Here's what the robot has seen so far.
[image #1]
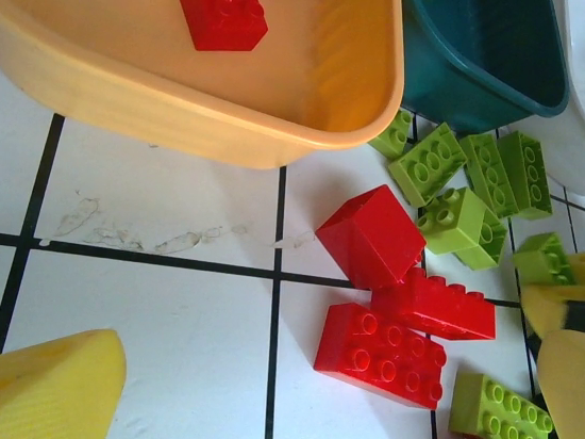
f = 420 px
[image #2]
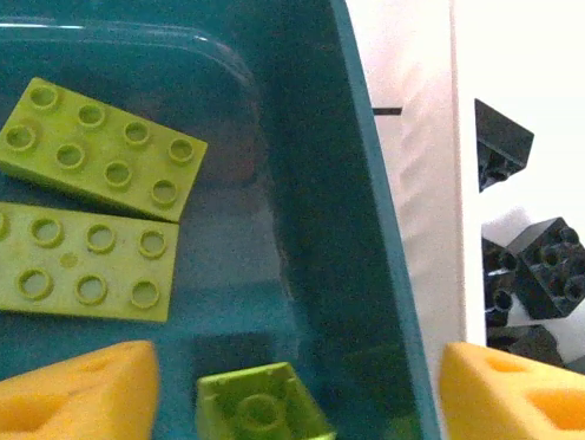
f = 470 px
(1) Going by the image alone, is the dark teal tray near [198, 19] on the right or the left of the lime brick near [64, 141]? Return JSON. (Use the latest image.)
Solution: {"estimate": "right"}
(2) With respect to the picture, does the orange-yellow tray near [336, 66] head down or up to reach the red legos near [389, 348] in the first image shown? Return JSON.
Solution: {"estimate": "down"}
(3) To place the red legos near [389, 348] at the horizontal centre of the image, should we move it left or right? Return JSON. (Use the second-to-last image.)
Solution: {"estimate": "left"}
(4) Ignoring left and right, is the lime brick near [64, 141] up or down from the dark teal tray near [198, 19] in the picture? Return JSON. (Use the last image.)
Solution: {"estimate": "down"}
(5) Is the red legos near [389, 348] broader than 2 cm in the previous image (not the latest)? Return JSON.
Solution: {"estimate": true}
